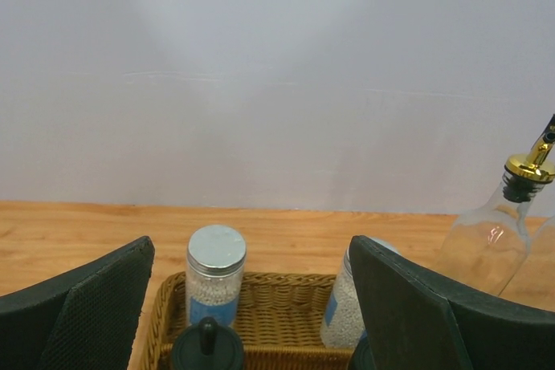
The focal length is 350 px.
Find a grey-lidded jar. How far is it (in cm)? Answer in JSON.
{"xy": [218, 248], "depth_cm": 33.3}
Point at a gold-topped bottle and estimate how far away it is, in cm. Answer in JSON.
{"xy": [484, 248], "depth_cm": 31.8}
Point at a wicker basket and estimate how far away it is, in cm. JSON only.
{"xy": [283, 298], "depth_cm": 45.2}
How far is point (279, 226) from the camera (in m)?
0.611
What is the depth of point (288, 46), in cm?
49.0
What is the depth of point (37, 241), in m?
0.536
